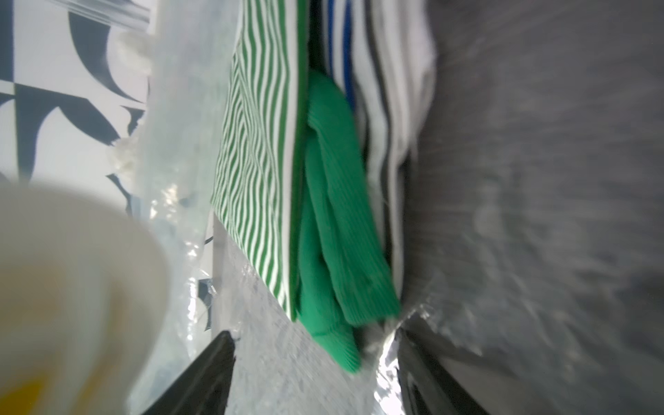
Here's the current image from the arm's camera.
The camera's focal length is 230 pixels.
What is the depth value of the spot at pixel (565, 42)? Answer: 0.057 metres
Who is nearer to the camera, the spot at pixel (461, 301) or the spot at pixel (119, 93)? Answer: the spot at pixel (461, 301)
Give me the direct distance from the spot at pixel (510, 252) to the spot at pixel (591, 43). Answer: 0.050 metres
depth from camera for the spot at pixel (454, 69) Answer: 0.079 metres
Looking at this photo, what's the depth of the spot at pixel (291, 77)? Answer: 0.090 metres
